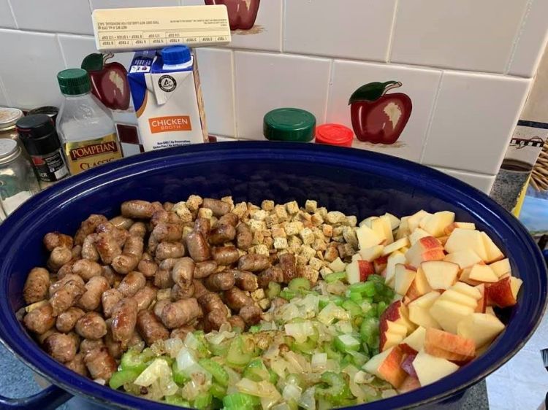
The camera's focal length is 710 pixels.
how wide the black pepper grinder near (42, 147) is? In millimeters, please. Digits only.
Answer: 32
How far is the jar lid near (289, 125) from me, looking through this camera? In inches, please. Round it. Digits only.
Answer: 28
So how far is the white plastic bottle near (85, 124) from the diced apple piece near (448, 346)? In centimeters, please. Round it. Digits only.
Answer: 42
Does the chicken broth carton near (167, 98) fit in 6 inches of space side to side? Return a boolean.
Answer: true
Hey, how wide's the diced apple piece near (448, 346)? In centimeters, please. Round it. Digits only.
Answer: 2
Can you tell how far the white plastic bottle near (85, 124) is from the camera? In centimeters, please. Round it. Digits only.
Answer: 72
